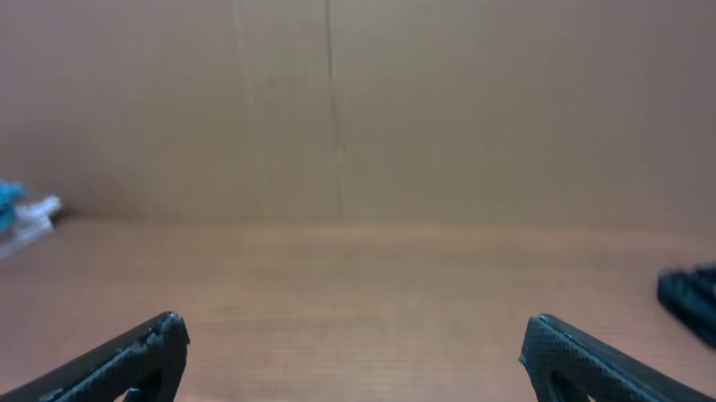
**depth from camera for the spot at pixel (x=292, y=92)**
about 58.6 cm

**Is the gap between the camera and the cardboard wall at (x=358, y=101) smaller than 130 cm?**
yep

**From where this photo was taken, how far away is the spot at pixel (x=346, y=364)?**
about 35.3 cm

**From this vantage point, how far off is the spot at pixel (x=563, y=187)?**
about 58.7 cm

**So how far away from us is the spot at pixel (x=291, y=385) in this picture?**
about 33.2 cm

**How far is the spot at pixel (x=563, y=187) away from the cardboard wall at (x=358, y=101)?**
about 36.1 cm

